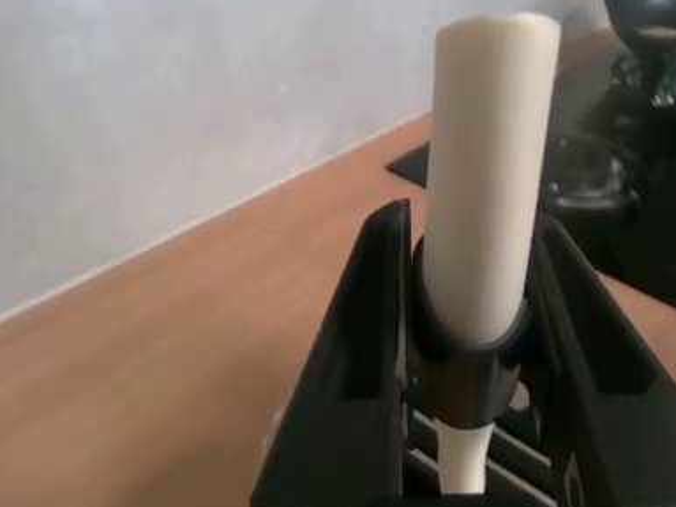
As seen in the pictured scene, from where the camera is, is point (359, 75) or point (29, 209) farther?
point (359, 75)

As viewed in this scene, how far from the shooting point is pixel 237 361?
20.24 inches

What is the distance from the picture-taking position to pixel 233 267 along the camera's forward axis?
0.614m

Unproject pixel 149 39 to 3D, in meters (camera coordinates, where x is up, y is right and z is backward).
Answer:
(0.187, -0.163, -0.530)

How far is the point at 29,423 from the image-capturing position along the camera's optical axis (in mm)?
478

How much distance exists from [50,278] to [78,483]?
22.9cm

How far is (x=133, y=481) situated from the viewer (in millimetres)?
430

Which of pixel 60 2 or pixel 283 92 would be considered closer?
pixel 60 2

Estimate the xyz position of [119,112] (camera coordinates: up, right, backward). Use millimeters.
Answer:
(127, -194, -550)

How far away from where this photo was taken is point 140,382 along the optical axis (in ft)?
1.647

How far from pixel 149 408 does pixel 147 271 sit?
0.586ft

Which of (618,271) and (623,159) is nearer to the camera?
(618,271)

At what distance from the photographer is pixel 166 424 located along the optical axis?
1.528ft

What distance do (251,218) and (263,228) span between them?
25 mm

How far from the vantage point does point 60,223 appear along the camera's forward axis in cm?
57.3

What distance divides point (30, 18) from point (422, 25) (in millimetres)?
428

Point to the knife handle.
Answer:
[488,156]

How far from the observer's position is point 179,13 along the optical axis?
533mm
